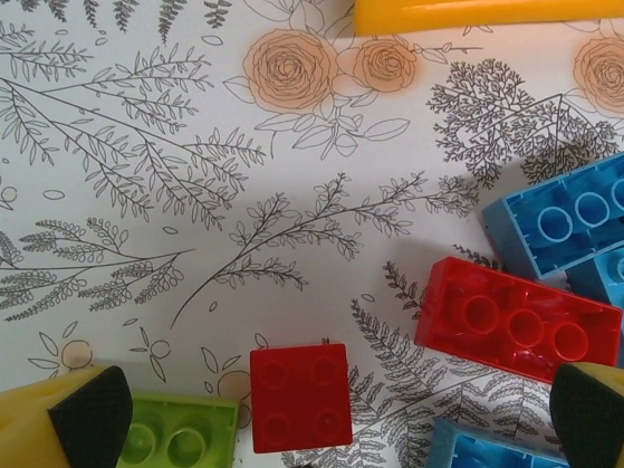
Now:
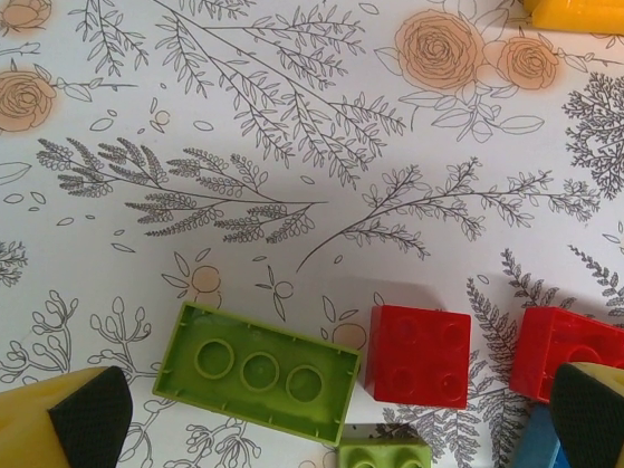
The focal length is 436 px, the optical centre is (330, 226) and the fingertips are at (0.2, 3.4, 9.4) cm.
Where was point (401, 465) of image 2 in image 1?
out of view
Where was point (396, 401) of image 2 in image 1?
[274, 450]
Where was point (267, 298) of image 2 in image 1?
[144, 362]
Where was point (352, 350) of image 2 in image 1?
[229, 403]
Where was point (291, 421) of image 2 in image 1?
out of view
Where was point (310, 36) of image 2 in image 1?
[155, 80]
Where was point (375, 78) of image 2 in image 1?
[228, 111]
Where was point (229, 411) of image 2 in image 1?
out of view
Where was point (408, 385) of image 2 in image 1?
[281, 433]
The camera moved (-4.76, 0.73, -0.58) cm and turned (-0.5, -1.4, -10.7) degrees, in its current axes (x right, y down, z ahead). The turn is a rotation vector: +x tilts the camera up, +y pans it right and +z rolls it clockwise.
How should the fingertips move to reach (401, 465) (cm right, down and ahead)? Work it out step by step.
Match in image 1: out of view, so can't triangulate
Depth ≈ 14.4 cm
Right of the camera = (x - centre x) × depth / focal length = (401 - 330) × 14.4 / 436 = 2.3 cm
Down from the camera = (y - centre y) × depth / focal length = (465 - 226) × 14.4 / 436 = 7.9 cm
Offset = (right, down, depth) - fingertips = (2.3, 7.9, 14.4) - (0.2, 3.4, 9.4) = (2.1, 4.5, 5.0) cm
Is that point where the fingertips would close? no
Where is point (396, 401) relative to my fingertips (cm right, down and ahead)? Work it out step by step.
Match in image 1: (274, 450)
Lens distortion: small
Without the rotation = (274, 450) rotated by (0.5, 1.4, 10.7) degrees = (245, 431)
Disparity in x = 245 - 396 = -151 px
Pixels from centre = 245 - 330 = -85 px
Depth = (focal length × move right - pixels from centre × move ahead) / disparity = (436 × (-4.76) - (-85) × (-0.58)) / (-151) = (-2075.36 - 49.3) / (-151) = -2124.66 / (-151) = 14.1 cm
Right of the camera = (x - centre x) × depth / focal length = (396 - 330) × 14.1 / 436 = 2.1 cm
Down from the camera = (y - centre y) × depth / focal length = (401 - 226) × 14.1 / 436 = 5.7 cm
Offset = (right, down, depth) - fingertips = (2.1, 5.7, 14.1) - (0.2, 3.4, 9.4) = (1.9, 2.3, 4.7) cm
Is that point where the fingertips would close? no
